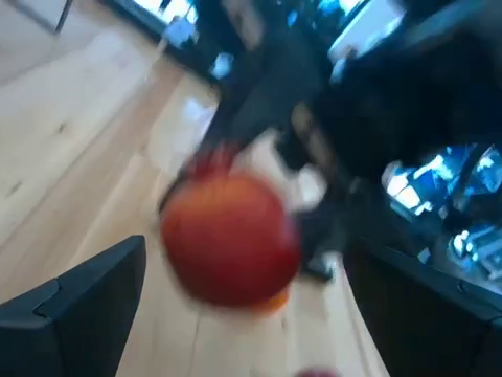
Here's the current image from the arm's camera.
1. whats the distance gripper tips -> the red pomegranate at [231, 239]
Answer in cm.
1.2 centimetres
